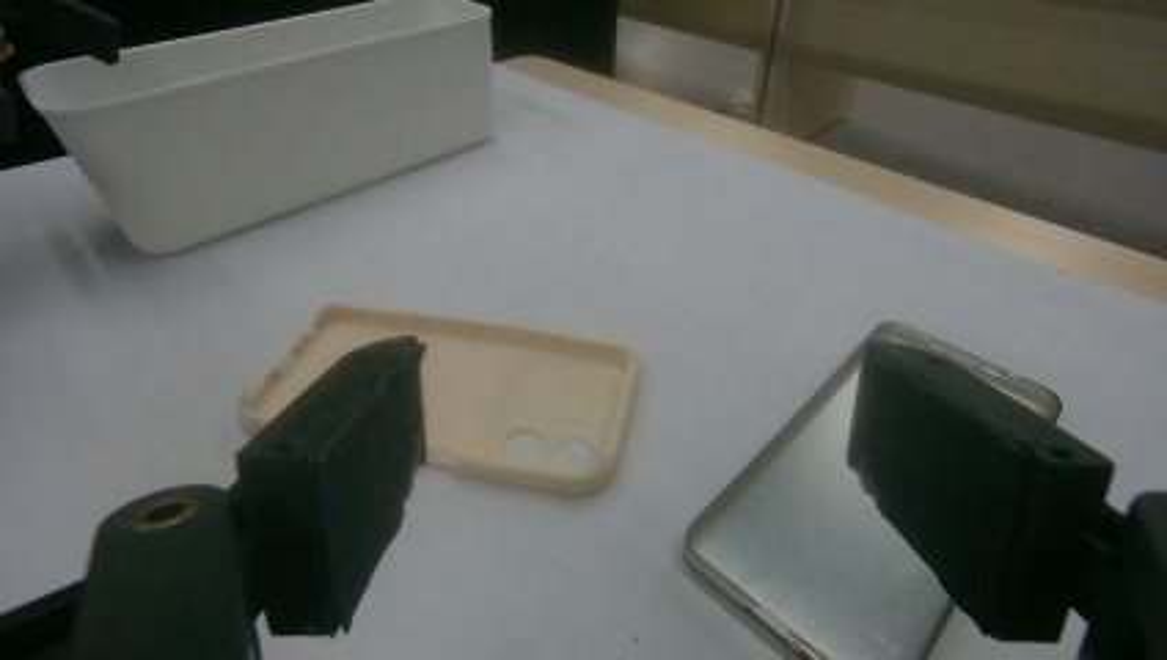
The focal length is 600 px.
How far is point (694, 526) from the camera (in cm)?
22.1
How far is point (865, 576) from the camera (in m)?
0.20
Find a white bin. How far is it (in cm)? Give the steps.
Pixel: (246, 119)
Endpoints: (78, 164), (492, 85)
Size in the image = sqrt((492 - 78)^2 + (164 - 85)^2) = 421 px
True size ≈ 25.8 cm
Depth = focal length * true size / size in the image = 600 * 25.8 / 421 = 36.8 cm
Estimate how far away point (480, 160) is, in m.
0.46
